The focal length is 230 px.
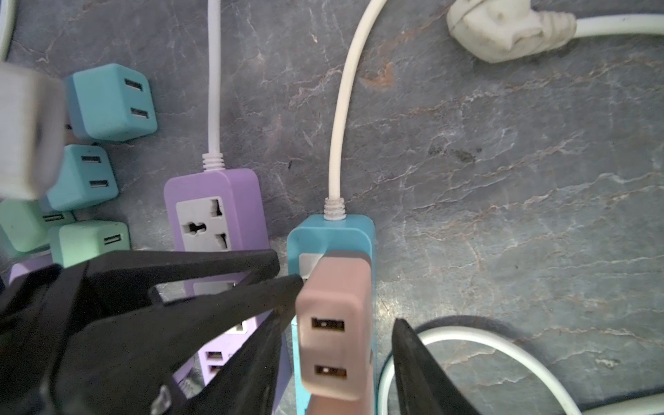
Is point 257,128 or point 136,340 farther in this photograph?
point 257,128

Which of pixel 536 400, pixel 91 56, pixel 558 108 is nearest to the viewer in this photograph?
pixel 558 108

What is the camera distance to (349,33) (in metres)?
0.141

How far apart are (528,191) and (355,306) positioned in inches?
4.75

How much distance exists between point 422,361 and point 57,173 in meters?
0.258

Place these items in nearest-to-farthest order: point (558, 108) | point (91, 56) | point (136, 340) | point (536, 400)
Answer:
point (136, 340) < point (558, 108) < point (536, 400) < point (91, 56)

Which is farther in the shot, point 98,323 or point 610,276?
point 610,276

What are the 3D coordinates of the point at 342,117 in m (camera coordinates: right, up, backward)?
(0.005, 0.046, -0.139)

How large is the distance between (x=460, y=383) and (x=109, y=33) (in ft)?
1.133

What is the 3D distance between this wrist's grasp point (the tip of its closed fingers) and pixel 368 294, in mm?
21

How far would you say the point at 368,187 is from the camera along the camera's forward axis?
0.494 ft

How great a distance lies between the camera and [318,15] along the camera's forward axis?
0.143m

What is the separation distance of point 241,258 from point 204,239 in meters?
0.036

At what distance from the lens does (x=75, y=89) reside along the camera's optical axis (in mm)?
156

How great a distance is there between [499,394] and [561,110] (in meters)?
0.165

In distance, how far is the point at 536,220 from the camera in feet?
0.437

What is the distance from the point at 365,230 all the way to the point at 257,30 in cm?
13.9

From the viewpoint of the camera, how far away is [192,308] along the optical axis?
8.5 centimetres

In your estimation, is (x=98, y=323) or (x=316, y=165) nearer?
(x=98, y=323)

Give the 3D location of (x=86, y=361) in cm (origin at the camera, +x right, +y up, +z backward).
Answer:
(-6.7, -4.1, -6.3)

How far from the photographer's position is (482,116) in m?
0.132

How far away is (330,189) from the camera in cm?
14.3

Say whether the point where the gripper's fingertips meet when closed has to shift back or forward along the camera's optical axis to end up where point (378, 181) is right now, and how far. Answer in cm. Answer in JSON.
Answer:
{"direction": "forward", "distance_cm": 5.4}

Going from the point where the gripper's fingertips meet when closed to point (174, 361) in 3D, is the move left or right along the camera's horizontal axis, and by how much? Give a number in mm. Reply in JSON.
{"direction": "left", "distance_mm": 50}

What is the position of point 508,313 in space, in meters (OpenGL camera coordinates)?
(0.106, -0.065, -0.143)

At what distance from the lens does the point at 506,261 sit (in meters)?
0.139

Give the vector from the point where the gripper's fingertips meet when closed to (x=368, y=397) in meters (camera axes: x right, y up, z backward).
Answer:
(0.015, -0.028, -0.004)
